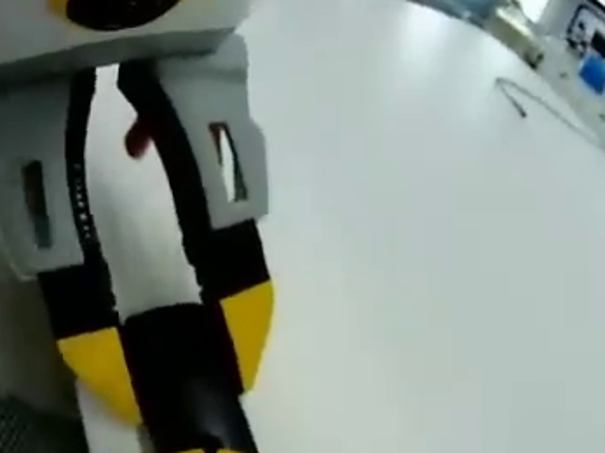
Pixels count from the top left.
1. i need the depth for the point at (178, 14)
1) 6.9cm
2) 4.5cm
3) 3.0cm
1
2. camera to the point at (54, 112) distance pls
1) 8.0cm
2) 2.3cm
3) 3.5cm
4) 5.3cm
1
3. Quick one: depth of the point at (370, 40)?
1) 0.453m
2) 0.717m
1
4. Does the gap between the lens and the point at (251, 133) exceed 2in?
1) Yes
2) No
1
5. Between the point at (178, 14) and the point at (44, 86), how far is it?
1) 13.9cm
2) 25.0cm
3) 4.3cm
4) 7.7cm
3
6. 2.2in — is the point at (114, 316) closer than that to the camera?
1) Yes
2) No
2
